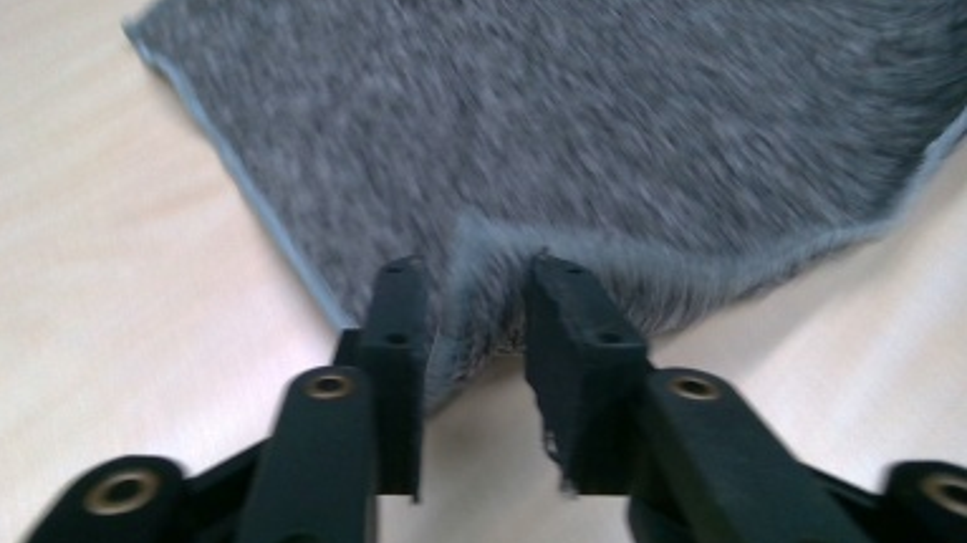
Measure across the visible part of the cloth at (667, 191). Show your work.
Real size ≈ 21.6 cm
Edges: (241, 191), (912, 191)
Apparent size = 912 - 241 = 671 px
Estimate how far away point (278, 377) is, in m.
0.15
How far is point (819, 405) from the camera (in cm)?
13.5
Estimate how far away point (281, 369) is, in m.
0.15
